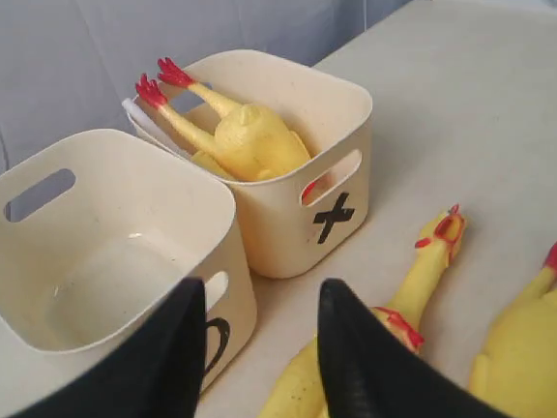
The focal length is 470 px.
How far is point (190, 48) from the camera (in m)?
0.782
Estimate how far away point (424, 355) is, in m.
0.387
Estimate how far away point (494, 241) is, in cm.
46.2
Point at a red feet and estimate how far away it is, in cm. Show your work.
Pixel: (173, 75)
Edge pixels: (157, 62), (185, 87)
Span in the image = √((185 - 157)² + (87 - 62)²) = 38 px
Physical span ≈ 4.2 cm
Depth = focal length × physical span / span in the image = 470 × 4.2 / 38 = 51.9 cm
